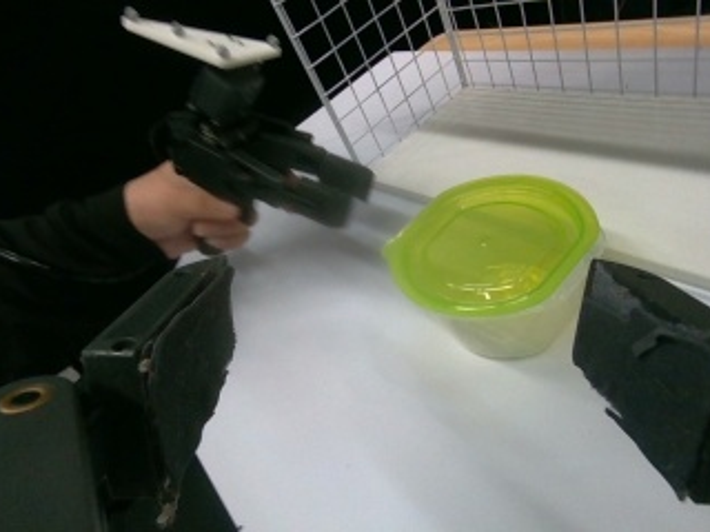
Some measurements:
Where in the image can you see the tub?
(495, 260)
